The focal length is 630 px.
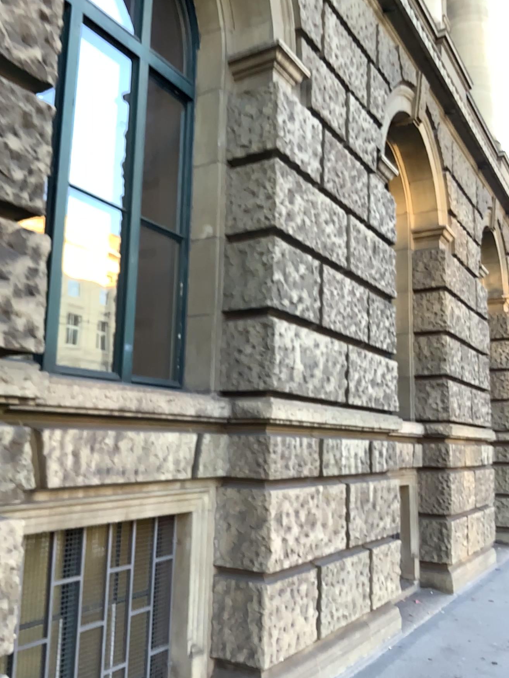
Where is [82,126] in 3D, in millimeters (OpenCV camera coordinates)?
(-929, -1149, 3360)

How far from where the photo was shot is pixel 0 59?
2174mm

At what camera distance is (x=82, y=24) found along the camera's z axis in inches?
130

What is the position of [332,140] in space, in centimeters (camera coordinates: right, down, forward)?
(60, -151, 477)

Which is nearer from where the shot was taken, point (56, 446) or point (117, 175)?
point (56, 446)

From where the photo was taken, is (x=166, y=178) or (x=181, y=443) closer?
(x=181, y=443)

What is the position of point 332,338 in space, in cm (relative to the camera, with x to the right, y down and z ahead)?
(55, 0, 440)

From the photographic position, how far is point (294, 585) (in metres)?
3.77

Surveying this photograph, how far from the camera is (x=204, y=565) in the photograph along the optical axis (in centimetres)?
363

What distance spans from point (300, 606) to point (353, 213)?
2.88 m

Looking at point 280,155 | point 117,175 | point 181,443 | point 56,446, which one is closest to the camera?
point 56,446

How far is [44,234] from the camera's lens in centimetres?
230

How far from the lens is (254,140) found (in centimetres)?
400

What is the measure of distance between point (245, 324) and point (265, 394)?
1.43 ft

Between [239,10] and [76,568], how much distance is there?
3594mm

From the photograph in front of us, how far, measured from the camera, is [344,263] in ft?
15.4

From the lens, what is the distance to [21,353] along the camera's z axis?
85.8 inches

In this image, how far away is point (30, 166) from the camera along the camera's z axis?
226 cm

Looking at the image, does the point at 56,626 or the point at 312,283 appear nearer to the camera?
the point at 56,626

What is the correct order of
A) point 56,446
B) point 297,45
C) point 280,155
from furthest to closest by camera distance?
1. point 297,45
2. point 280,155
3. point 56,446

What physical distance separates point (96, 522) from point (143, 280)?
1.53 metres

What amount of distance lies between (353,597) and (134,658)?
1.83 meters

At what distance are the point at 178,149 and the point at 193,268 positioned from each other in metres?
1.21
